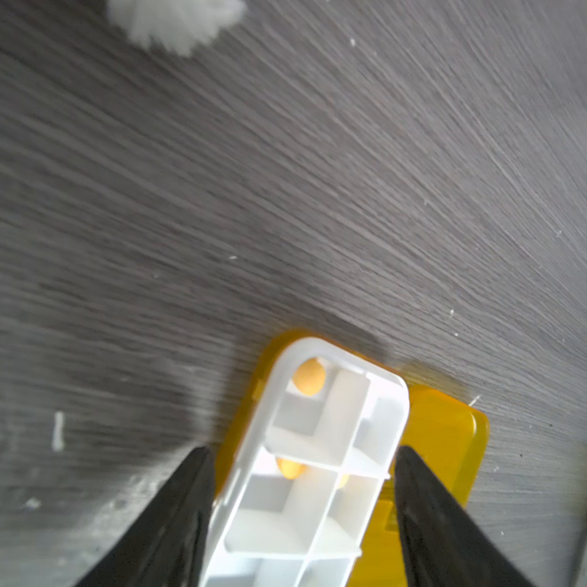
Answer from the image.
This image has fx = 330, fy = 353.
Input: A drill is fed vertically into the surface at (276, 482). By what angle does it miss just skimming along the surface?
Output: 87 degrees
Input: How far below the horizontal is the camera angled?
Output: 58 degrees
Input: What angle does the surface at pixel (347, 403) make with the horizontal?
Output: 65 degrees
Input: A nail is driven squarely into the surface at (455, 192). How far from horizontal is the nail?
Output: 90 degrees
